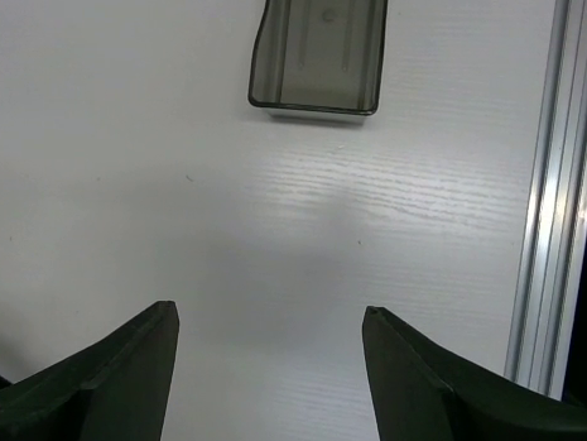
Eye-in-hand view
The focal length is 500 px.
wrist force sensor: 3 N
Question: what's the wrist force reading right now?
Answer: 3 N

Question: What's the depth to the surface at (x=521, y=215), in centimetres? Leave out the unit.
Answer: 36.1

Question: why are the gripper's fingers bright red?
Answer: they aren't red, they're black

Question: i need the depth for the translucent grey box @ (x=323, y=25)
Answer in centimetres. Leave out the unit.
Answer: 36.9

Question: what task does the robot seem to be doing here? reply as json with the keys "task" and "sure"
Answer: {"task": "maybe reaching for the see-through container, but nothing is held yet", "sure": false}

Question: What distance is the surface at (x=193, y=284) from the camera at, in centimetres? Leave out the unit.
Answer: 38.5

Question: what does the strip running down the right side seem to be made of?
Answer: metal, probably aluminium

